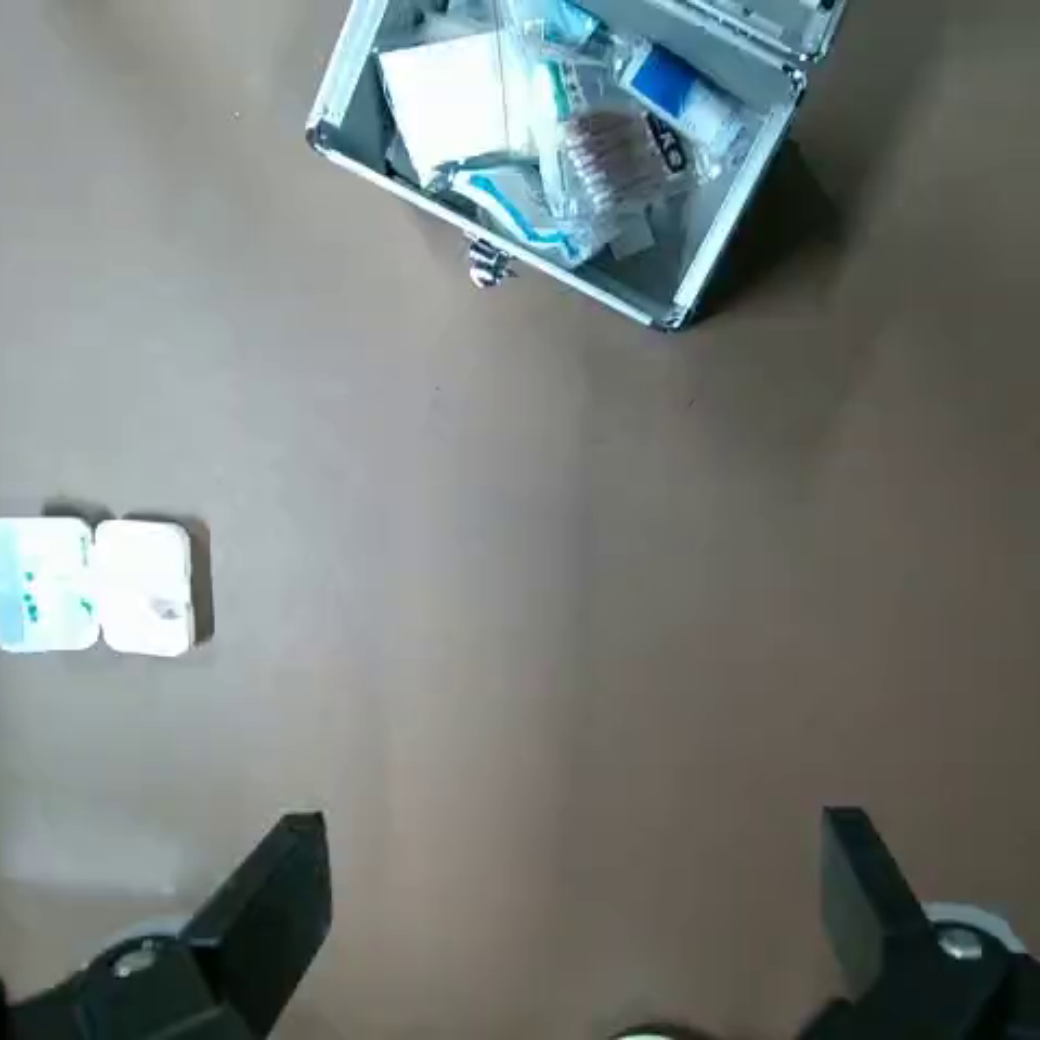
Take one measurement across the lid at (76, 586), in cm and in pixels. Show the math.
True span ≈ 10.9 cm
Endpoints: (76, 649), (78, 522)
Span in pixels = √((78 − 76)² + (649 − 522)²) = 127 px
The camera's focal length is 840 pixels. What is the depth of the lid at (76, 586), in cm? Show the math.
Depth = focal length × true span ÷ span in pixels = 840 × 10.9 ÷ 127 = 72.1 cm
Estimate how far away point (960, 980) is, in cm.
8.9
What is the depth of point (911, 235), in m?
0.574
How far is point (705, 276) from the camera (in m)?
0.480
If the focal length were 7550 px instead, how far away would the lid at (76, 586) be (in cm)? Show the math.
Depth = focal length × true span ÷ span in pixels = 7550 × 10.9 ÷ 127 = 648.0 cm
